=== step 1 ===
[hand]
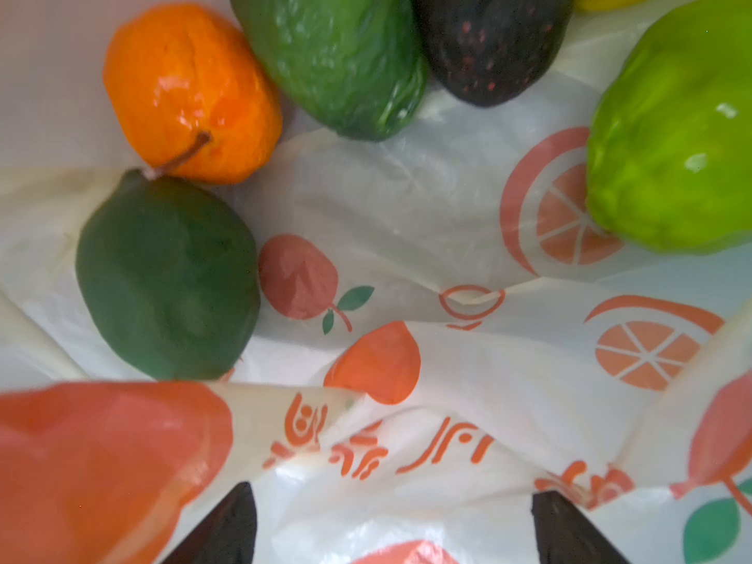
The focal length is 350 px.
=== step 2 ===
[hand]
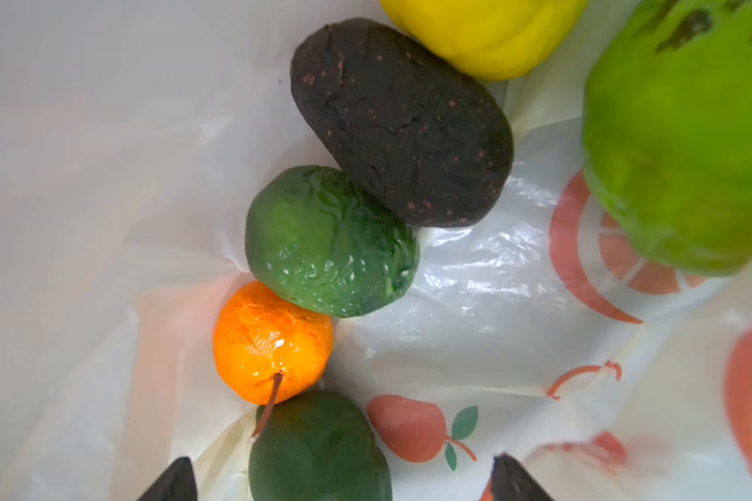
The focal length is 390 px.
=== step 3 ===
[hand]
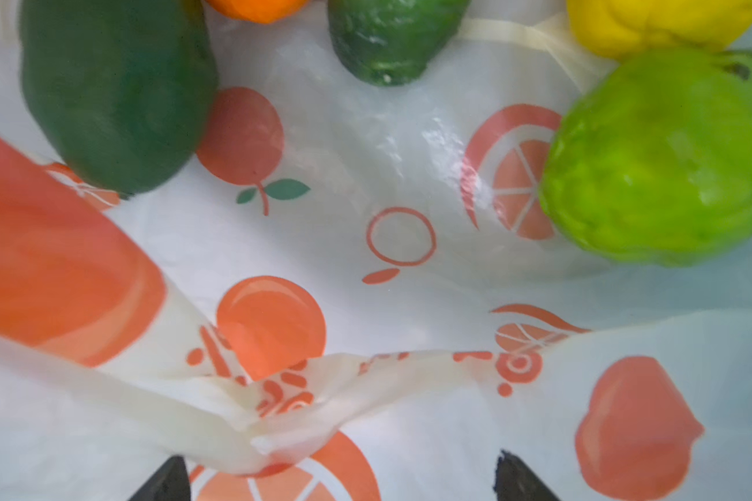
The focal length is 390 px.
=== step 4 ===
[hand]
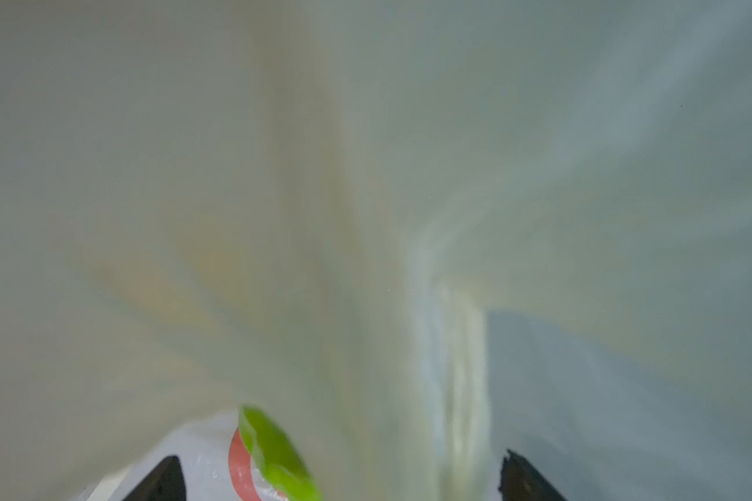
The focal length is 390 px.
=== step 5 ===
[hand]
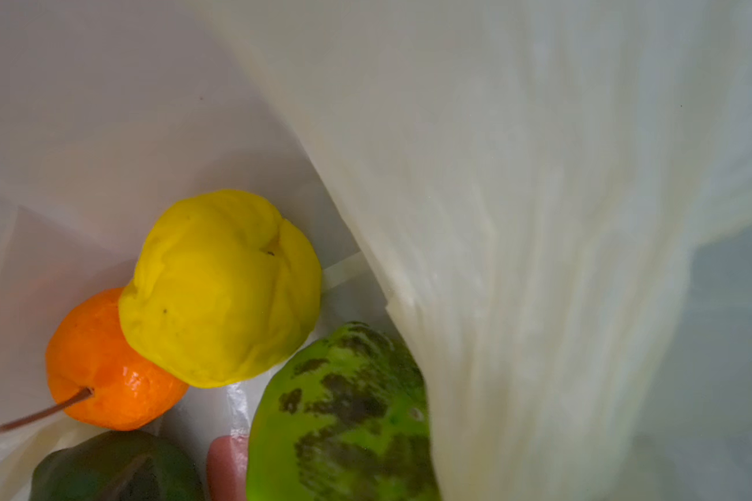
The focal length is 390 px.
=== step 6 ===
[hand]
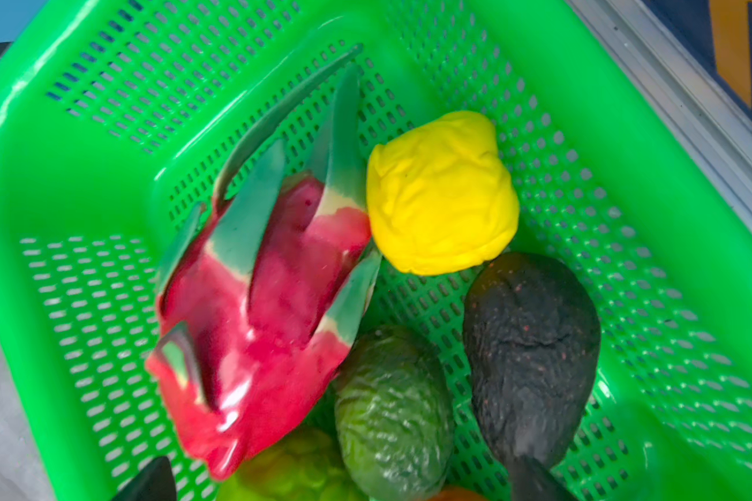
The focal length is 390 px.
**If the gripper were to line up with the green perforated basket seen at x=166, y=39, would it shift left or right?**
left

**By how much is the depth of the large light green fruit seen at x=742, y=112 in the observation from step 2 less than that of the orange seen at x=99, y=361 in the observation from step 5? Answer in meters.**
0.075

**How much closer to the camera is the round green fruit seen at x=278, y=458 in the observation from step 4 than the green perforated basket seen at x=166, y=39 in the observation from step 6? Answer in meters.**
0.033

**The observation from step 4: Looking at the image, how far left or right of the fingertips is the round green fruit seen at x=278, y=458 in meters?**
left 0.030

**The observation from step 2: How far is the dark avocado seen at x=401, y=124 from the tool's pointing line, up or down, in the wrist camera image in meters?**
up 0.067

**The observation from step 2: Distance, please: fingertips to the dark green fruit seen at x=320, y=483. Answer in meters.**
0.092

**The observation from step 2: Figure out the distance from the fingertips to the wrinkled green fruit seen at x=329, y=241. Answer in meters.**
0.077

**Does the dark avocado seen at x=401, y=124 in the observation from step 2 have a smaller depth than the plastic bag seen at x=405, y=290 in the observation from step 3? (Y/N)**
Y

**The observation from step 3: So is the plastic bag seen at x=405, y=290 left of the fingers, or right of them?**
right

